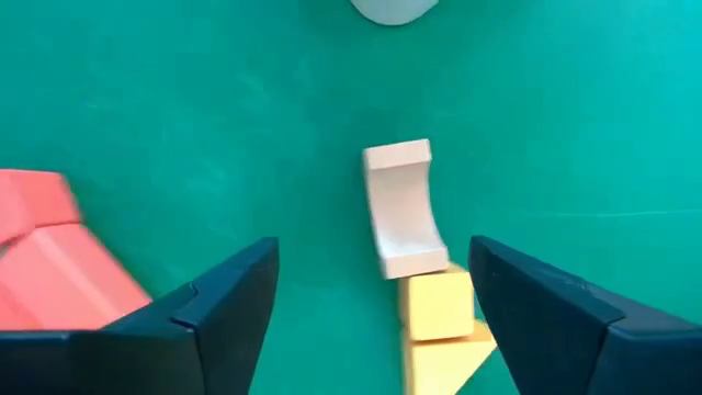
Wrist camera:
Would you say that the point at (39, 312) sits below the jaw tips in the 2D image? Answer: yes
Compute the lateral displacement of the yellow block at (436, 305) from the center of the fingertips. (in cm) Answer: 2.9 centimetres to the right
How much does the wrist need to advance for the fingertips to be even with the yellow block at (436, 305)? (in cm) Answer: ~3.8 centimetres
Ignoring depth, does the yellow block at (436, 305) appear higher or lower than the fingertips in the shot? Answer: lower
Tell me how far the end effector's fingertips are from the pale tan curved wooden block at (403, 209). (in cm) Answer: ~7.2 centimetres
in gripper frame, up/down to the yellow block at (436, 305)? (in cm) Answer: 4.9 centimetres down
